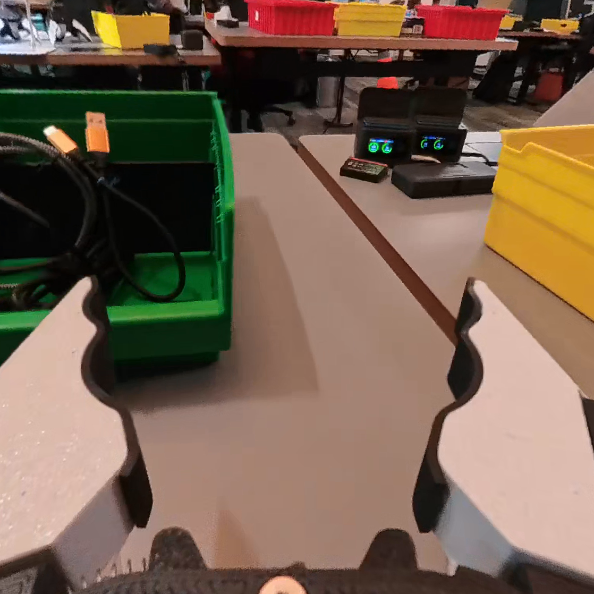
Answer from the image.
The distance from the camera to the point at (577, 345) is 0.300 m.
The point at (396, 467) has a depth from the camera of 0.209 m.
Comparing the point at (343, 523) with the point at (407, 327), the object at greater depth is the point at (407, 327).
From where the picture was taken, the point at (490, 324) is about 0.105 m away.
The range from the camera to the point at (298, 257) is 0.373 m.
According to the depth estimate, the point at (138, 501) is 0.073 m from the camera.
